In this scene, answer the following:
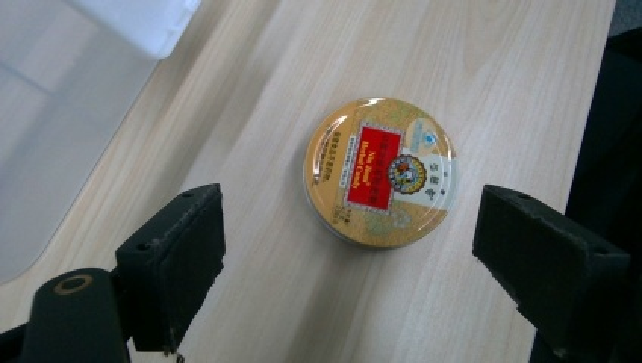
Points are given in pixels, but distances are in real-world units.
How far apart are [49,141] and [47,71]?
4.2cm

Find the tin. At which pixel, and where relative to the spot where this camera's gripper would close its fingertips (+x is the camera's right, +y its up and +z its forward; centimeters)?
(380, 173), offset (1.7, 1.1, 3.5)

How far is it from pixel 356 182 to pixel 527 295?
0.082 metres

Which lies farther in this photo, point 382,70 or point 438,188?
point 382,70

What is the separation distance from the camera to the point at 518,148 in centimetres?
17.8

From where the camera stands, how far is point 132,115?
177mm

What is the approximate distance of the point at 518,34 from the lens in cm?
19.3

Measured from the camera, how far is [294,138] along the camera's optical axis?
0.176m

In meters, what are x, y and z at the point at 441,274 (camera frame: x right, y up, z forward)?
(0.060, -0.046, 0.163)

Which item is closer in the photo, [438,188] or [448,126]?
[438,188]

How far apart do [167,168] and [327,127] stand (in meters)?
0.087

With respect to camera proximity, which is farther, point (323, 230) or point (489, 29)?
point (489, 29)

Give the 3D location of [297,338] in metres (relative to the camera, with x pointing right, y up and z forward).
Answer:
(-0.011, -0.074, 0.155)

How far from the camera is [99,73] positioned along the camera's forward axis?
18.2 cm

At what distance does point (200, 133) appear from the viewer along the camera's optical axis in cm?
17.6

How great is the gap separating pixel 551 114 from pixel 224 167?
0.599ft

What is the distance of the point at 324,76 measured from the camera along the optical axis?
185mm

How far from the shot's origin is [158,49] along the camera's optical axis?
125 millimetres
